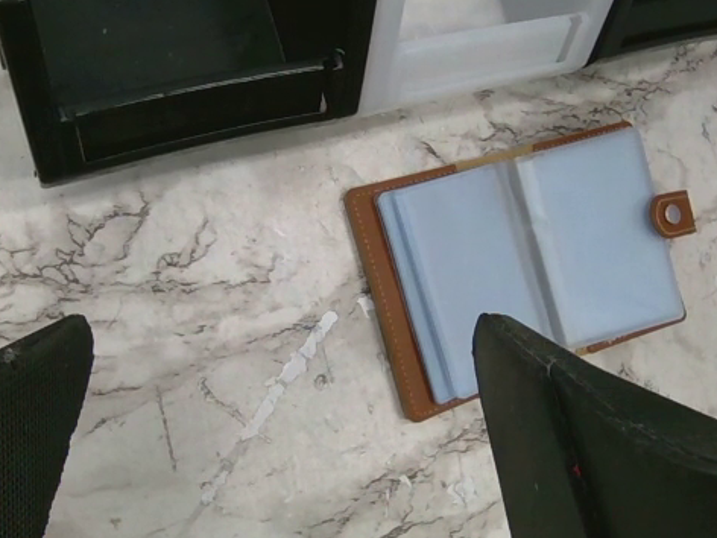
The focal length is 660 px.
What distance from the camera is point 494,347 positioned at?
5.42 inches

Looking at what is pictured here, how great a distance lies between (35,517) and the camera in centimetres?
11.6

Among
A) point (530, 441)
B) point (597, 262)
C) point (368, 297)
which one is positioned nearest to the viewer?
point (530, 441)

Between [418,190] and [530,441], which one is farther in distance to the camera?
[418,190]

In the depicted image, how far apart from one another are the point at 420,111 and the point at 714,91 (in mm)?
196

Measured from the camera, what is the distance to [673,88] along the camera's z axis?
0.37 metres

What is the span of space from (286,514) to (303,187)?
0.437 ft

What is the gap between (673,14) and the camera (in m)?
0.32

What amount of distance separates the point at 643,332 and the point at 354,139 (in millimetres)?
169

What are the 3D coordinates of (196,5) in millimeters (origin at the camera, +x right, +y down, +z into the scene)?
(-66, -108, 261)

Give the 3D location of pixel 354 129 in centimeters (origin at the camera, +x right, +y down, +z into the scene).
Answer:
(-0.2, -6.1, 29.0)

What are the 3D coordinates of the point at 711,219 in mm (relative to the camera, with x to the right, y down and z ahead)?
(195, -28, 377)

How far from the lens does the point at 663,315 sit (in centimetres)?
32.4

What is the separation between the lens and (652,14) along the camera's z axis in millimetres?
308

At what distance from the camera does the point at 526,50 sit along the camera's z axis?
0.935 ft

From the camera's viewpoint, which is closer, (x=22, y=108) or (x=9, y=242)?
(x=22, y=108)

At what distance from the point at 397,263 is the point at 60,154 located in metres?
0.14

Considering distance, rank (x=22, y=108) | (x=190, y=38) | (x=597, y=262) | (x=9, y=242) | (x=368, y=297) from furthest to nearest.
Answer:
(x=597, y=262) > (x=368, y=297) > (x=190, y=38) > (x=9, y=242) > (x=22, y=108)

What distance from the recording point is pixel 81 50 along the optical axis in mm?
241

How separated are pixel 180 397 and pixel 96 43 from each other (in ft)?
0.46

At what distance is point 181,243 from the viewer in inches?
10.03

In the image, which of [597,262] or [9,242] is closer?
[9,242]

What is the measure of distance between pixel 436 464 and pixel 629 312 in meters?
0.12
